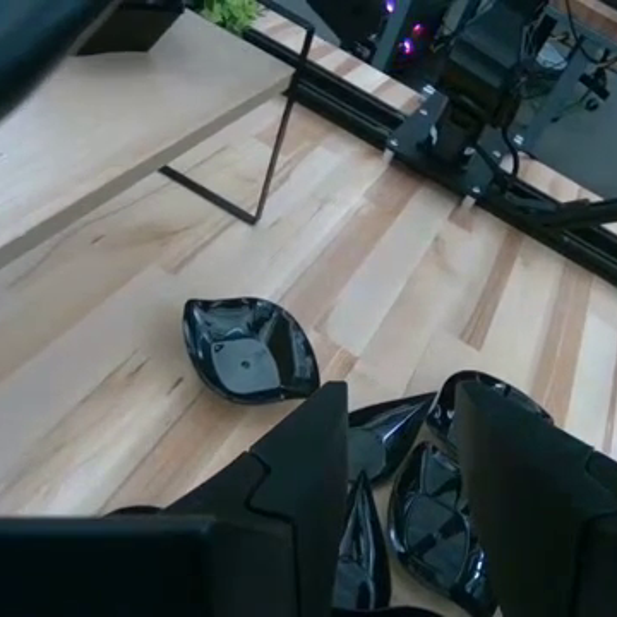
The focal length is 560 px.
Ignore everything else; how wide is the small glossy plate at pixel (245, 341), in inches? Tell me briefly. Something like 3.2 inches.
